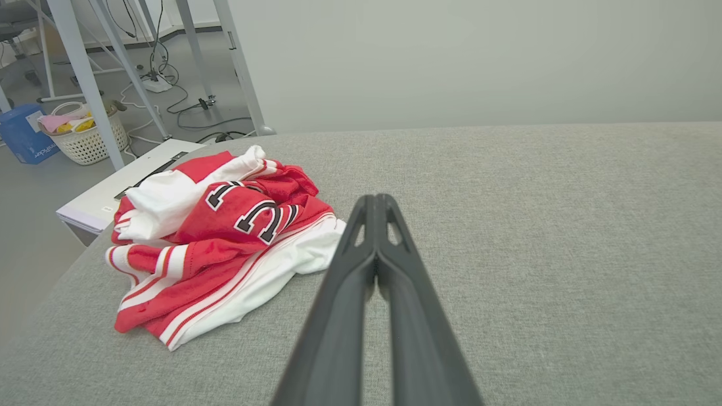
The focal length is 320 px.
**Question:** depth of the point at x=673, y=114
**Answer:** 22.9 inches.

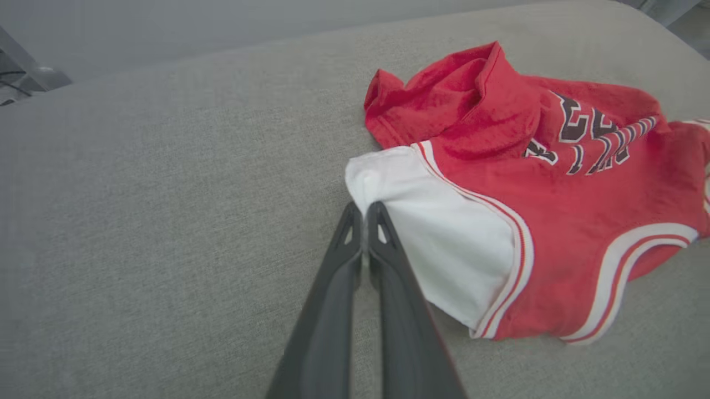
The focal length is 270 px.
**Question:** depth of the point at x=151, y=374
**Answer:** 6.0 inches.

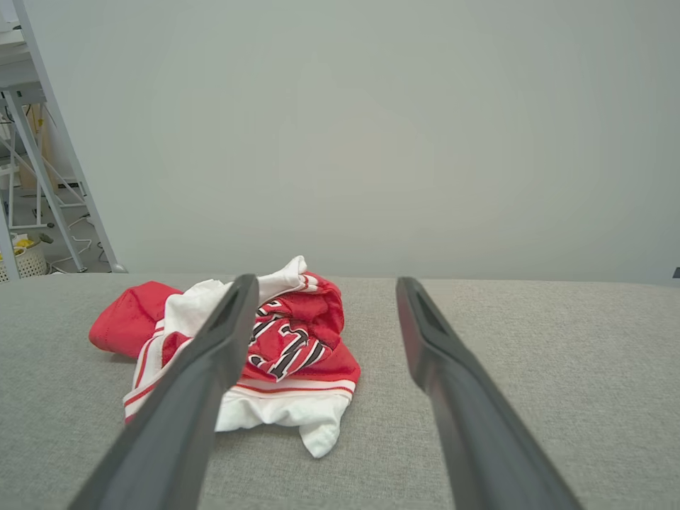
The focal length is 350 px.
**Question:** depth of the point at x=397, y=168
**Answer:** 23.0 inches.

